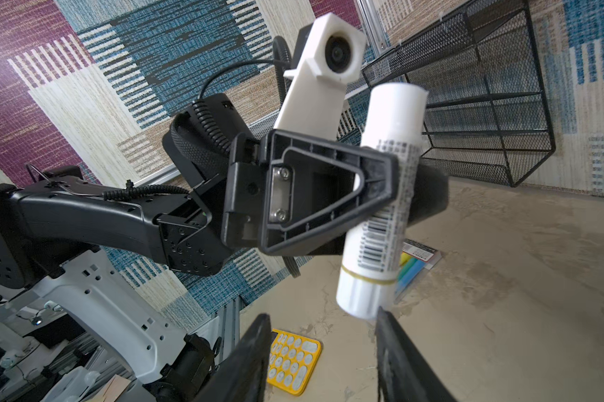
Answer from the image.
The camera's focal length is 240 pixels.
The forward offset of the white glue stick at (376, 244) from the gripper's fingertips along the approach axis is 0.014 meters.
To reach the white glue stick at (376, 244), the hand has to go right.
